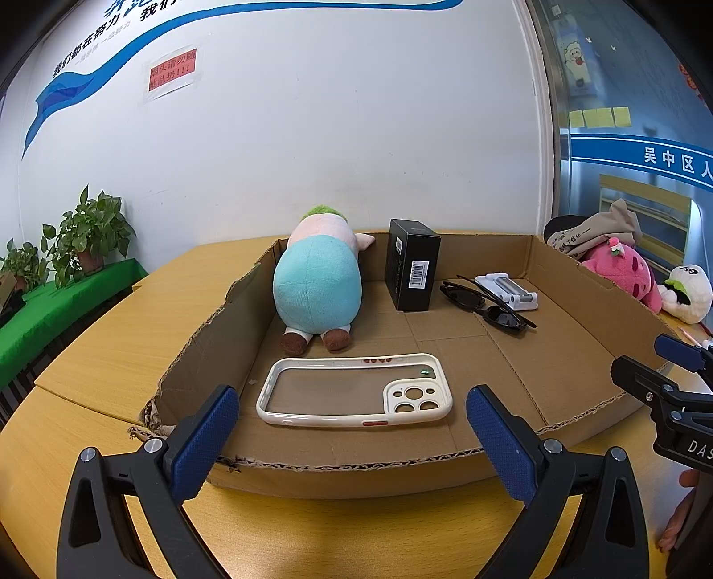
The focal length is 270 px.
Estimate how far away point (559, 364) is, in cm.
23.0
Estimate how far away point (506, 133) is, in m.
0.725
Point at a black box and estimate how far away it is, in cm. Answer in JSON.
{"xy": [412, 272], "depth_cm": 32.3}
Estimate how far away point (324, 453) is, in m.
0.170
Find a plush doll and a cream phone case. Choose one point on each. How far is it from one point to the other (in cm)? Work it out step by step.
Plush doll: at (317, 285), depth ≈ 26.4 cm
Cream phone case: at (357, 392), depth ≈ 22.5 cm
Difference in the image plane ≈ 10.1 cm
Depth difference = 26.4 − 22.5 = 3.9 cm
Total distance = √(difference in the image plane² + depth difference²) = √(10.1² + 3.9²) = 10.8 cm
